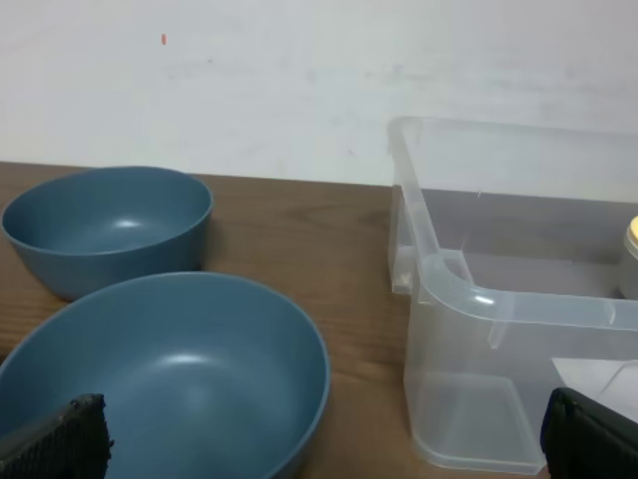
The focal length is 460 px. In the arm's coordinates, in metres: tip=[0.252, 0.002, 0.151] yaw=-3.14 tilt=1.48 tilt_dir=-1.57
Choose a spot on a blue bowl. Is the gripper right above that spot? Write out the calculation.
Blue bowl: pixel (106, 226)
Where the gripper would land: below the image
Offset right in the image ≈ -0.203 m
Offset up in the image ≈ 0.342 m
Image right, in the arm's axes = (cos(yaw), sin(yaw)) = (cos(-3.14), sin(-3.14)) = (-1.000, -0.002)
Image up, in the arm's axes = (-sin(yaw), cos(yaw)) = (0.002, -1.000)
Move = offset right * image right + offset up * image up = -0.203 * (-1.000, -0.002) + 0.342 * (0.002, -1.000) = (0.204, -0.342) m
New position = tip + move = (0.252, 0.002) + (0.204, -0.342) = (0.456, -0.340) m
Length of the move = sqrt(0.204^2 + (-0.342)^2) = 0.398 m
Lined up (within 0.02 m)? 0.398 >= 0.02, so no
